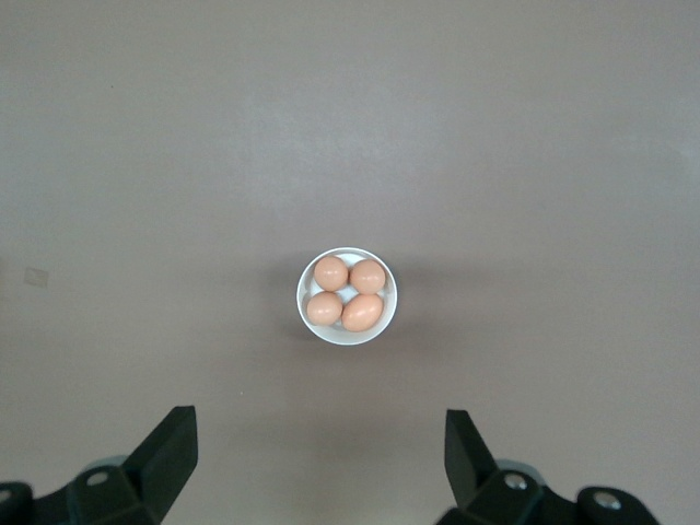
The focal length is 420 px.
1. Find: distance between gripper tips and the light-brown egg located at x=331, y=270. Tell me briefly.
33.7 cm.
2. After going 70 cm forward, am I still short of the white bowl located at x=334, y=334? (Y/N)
N
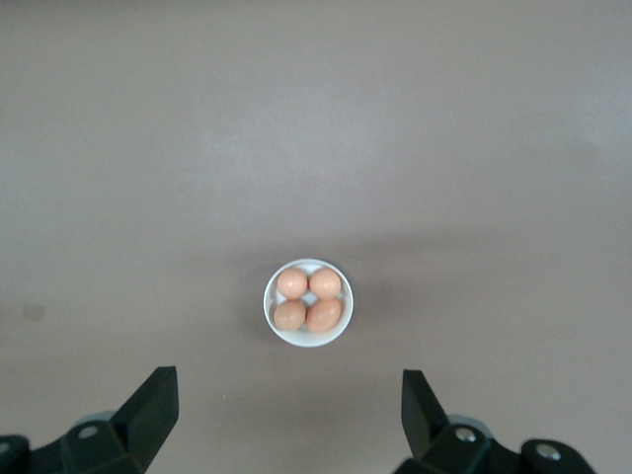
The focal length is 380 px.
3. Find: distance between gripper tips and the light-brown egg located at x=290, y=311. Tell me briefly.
34.5 cm.
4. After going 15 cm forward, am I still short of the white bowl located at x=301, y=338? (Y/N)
Y
